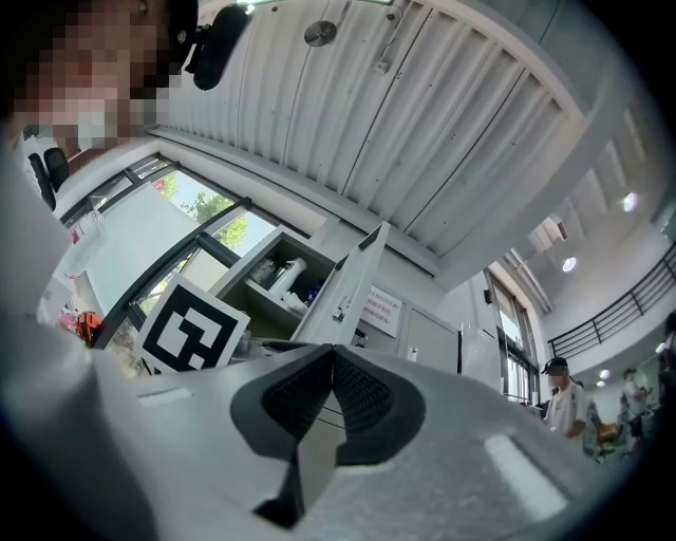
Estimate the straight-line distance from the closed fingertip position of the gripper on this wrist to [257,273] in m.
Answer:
0.49

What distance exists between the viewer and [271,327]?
561mm

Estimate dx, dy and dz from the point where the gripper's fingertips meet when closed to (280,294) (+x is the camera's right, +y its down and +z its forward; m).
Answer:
(-0.178, 0.043, 0.418)

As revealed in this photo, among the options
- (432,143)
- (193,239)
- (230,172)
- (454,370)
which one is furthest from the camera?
(230,172)

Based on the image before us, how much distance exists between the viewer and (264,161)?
1.47 metres

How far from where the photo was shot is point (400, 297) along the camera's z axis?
1.935 feet

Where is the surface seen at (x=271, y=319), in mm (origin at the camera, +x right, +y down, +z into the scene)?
(-236, 202, 563)

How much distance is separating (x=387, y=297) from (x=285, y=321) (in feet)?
1.23

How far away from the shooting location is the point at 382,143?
3.437ft

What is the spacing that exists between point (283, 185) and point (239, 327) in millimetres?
1647

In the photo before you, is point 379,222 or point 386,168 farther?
point 379,222

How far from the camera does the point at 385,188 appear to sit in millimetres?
1307

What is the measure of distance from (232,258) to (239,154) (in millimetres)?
1239

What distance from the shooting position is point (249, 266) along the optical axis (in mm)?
480

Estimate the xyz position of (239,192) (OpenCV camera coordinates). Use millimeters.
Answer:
(-1100, -845, 1593)

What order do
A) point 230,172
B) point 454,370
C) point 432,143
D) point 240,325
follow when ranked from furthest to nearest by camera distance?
point 230,172 → point 432,143 → point 454,370 → point 240,325

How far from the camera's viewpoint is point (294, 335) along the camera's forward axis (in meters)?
0.39

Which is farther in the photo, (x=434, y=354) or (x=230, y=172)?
(x=230, y=172)

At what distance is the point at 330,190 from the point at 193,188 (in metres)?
1.81

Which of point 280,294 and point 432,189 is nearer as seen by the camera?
point 280,294

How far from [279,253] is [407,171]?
119.4 centimetres

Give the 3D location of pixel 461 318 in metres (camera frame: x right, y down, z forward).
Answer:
(1.261, 0.525, 1.310)

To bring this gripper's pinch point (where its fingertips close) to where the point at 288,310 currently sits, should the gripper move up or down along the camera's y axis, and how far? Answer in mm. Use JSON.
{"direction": "down", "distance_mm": 86}

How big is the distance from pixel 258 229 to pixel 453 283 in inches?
80.12

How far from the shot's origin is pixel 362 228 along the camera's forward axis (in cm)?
144.9

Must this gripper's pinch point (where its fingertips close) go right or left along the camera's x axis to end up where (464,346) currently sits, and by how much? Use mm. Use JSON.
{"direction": "right", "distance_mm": 594}

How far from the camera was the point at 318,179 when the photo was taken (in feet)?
4.86
